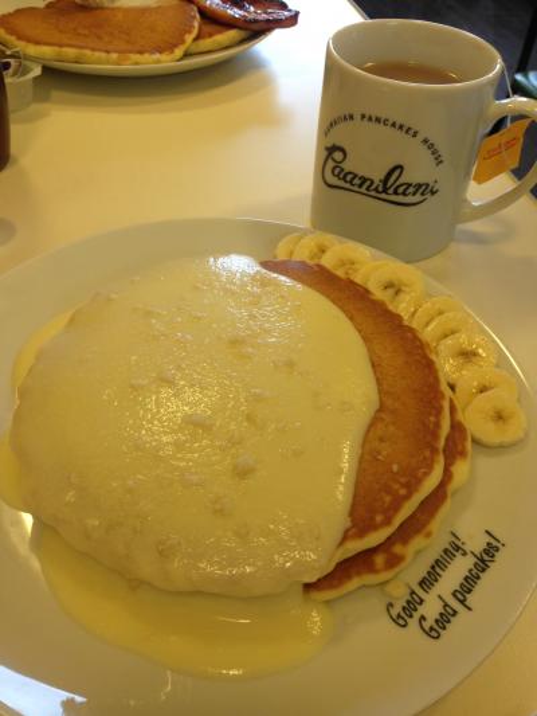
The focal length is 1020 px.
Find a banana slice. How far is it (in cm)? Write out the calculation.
Location: (465, 353)
Edges: (439, 362), (494, 344)
Size in the image = √((494 − 439)² + (362 − 344)²) = 58 px
Physical size ≈ 2.7 cm
Distance = focal length × physical size ÷ size in the image = 1020 × 2.7 ÷ 58 = 47.5 cm
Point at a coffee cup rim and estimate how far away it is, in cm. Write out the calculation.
Location: (422, 23)
Edges: (328, 42), (502, 65)
Size in the image = √((502 − 328)² + (65 − 42)²) = 176 px
Physical size ≈ 8.9 cm
Distance = focal length × physical size ÷ size in the image = 1020 × 8.9 ÷ 176 = 51.6 cm
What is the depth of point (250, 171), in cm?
63.7
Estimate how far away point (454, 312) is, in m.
0.503
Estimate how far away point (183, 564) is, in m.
0.397
